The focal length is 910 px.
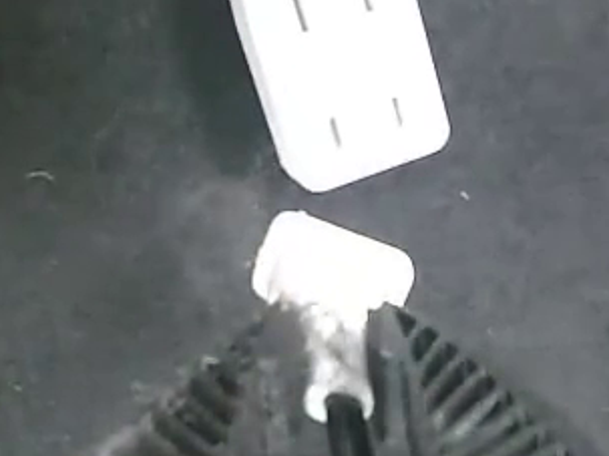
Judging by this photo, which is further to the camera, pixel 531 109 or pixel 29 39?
pixel 531 109

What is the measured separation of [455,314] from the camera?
196mm

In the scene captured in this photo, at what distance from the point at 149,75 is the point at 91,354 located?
0.054 m

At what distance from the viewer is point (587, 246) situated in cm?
20.0

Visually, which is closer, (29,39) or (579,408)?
(29,39)

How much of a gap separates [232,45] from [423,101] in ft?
0.123

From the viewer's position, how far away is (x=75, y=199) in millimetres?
170

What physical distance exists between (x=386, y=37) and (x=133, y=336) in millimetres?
76

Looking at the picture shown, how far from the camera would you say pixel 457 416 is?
0.104 metres

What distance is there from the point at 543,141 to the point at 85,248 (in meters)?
0.095

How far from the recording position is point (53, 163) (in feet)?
0.549

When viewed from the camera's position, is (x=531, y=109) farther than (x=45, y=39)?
Yes

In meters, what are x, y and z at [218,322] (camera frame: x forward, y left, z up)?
(0.184, 0.017, -0.019)

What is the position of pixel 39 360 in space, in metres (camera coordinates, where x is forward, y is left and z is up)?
(0.177, 0.049, -0.025)

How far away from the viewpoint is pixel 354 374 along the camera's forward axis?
12.7 centimetres

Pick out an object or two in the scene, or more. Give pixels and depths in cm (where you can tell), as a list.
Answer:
- white outlet block (330, 45): 15.3 cm
- white two-prong plug (332, 270)

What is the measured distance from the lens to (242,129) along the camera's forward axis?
17.4cm

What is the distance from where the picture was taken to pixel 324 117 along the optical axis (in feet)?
0.508
